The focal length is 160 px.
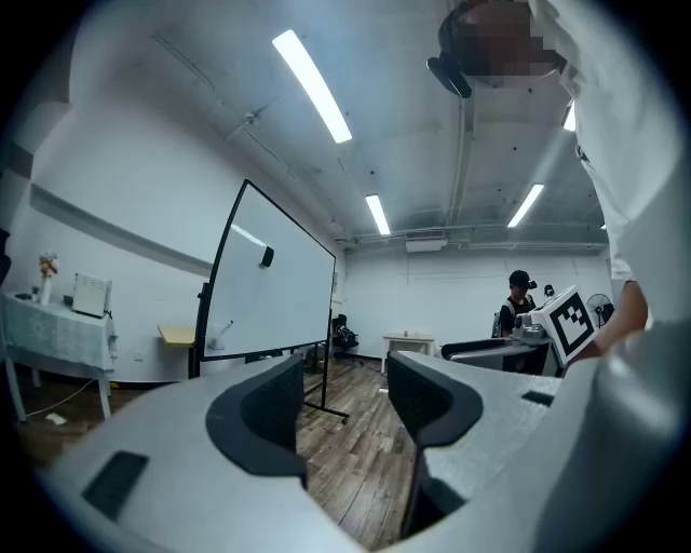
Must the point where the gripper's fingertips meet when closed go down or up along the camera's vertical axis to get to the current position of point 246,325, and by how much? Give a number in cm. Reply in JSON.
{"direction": "down", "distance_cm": 21.0}

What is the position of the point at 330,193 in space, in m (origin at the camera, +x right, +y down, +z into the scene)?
(-0.319, -1.612, 3.040)

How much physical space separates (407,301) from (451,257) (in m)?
1.72

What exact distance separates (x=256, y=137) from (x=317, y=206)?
174.1cm

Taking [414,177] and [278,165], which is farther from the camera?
[414,177]

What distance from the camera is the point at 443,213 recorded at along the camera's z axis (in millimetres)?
3261

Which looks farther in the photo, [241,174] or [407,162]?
[407,162]

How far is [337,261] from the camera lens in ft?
14.81

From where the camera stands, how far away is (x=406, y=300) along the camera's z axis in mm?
4122

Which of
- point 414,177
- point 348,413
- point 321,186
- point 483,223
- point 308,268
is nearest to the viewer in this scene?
point 308,268

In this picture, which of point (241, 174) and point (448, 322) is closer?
point (241, 174)

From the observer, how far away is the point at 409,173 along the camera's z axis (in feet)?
7.91

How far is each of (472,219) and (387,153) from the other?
2767 millimetres

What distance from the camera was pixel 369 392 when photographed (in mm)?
2089

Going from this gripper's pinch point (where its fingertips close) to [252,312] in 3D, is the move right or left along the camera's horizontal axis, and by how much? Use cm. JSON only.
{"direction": "left", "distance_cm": 51.5}

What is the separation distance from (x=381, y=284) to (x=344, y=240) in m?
1.58

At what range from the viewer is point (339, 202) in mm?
3289

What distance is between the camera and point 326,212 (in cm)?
321.8

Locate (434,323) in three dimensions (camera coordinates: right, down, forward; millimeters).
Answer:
(2184, 1210, 3720)

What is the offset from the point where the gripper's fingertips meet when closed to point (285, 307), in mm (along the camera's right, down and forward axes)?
(-421, 164, 943)

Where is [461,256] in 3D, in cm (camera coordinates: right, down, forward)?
(309.1, -50.3, 388.8)

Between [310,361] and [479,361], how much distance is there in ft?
11.76

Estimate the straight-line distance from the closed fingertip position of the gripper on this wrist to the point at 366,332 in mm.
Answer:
4423

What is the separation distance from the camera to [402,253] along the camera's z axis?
14.795 ft

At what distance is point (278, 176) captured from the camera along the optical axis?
236.3cm

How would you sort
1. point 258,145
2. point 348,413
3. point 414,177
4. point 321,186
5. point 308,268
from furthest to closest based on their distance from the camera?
point 321,186, point 414,177, point 258,145, point 348,413, point 308,268

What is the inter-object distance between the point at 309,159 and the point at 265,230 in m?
2.07
